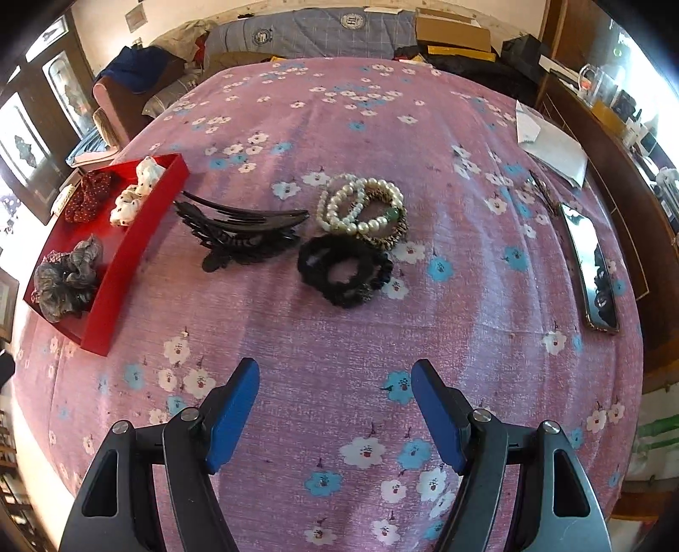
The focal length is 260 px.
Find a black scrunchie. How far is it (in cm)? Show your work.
Position in the image: (324, 252)
Edges: (300, 248), (378, 289)
Size in the image = √((378 - 300)² + (289 - 248)²) = 88 px
Real size ≈ 6.6 cm
Depth = focal length · real size / size in the image = 260 · 6.6 / 88 = 19.5 cm
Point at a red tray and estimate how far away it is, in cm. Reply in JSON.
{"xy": [126, 250], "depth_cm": 18.8}
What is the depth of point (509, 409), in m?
0.147
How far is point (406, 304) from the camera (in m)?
0.184
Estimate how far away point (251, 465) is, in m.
0.140
